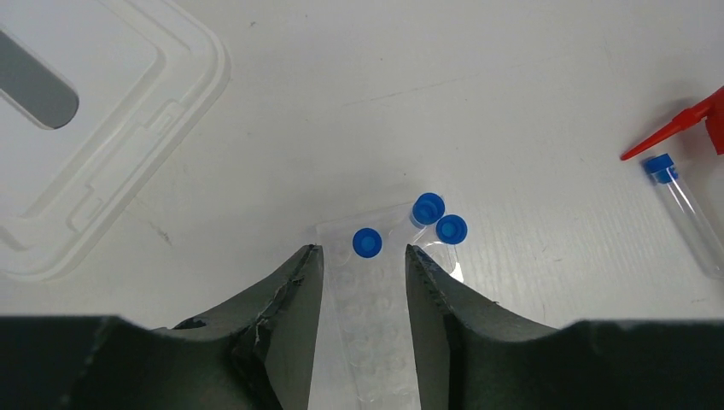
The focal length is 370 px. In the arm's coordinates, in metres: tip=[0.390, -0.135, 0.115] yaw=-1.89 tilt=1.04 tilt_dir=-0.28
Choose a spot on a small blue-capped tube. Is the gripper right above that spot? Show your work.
Small blue-capped tube: pixel (680, 201)
Going straight down, the gripper lands at: (365, 255)
Offset right in the image ≈ 0.197 m
Offset up in the image ≈ 0.038 m
Image right, in the arm's axes = (cos(yaw), sin(yaw)) = (cos(-1.89), sin(-1.89)) = (-0.314, -0.949)
Image up, in the arm's axes = (-sin(yaw), cos(yaw)) = (0.949, -0.314)
Move = offset right × image right + offset up × image up = 0.197 × (-0.314, -0.949) + 0.038 × (0.949, -0.314) = (-0.026, -0.199) m
New position = tip + move = (0.390, -0.135) + (-0.026, -0.199) = (0.364, -0.334) m
Length of the move = √((-0.026)² + (-0.199)²) = 0.201 m
Lined up (within 0.02 m)? 0.201 ≥ 0.02, so no
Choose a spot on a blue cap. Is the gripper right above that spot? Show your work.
Blue cap: pixel (368, 239)
Going straight down, the gripper lands at: (365, 255)
Offset right in the image ≈ 0.001 m
Offset up in the image ≈ 0.006 m
Image right, in the arm's axes = (cos(yaw), sin(yaw)) = (cos(-1.89), sin(-1.89)) = (-0.314, -0.949)
Image up, in the arm's axes = (-sin(yaw), cos(yaw)) = (0.949, -0.314)
Move = offset right × image right + offset up × image up = 0.001 × (-0.314, -0.949) + 0.006 × (0.949, -0.314) = (0.005, -0.003) m
New position = tip + move = (0.390, -0.135) + (0.005, -0.003) = (0.395, -0.138) m
Length of the move = √(0.005² + (-0.003)²) = 0.006 m
Lined up (within 0.02 m)? 0.006 < 0.02, so yes
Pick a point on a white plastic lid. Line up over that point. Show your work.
White plastic lid: pixel (129, 50)
Going straight down, the gripper lands at: (365, 255)
Offset right in the image ≈ -0.174 m
Offset up in the image ≈ 0.145 m
Image right, in the arm's axes = (cos(yaw), sin(yaw)) = (cos(-1.89), sin(-1.89)) = (-0.314, -0.949)
Image up, in the arm's axes = (-sin(yaw), cos(yaw)) = (0.949, -0.314)
Move = offset right × image right + offset up × image up = -0.174 × (-0.314, -0.949) + 0.145 × (0.949, -0.314) = (0.192, 0.120) m
New position = tip + move = (0.390, -0.135) + (0.192, 0.120) = (0.582, -0.015) m
Length of the move = √(0.192² + 0.120²) = 0.226 m
Already lined up (within 0.02 m)? 0.226 ≥ 0.02, so no
